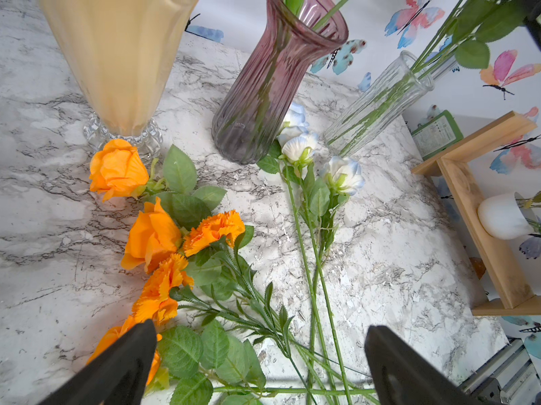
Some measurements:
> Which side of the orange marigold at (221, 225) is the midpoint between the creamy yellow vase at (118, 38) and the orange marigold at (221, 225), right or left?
left
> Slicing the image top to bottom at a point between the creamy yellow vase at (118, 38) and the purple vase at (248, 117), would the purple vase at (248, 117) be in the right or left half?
right
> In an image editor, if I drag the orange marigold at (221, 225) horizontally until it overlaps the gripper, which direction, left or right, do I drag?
right
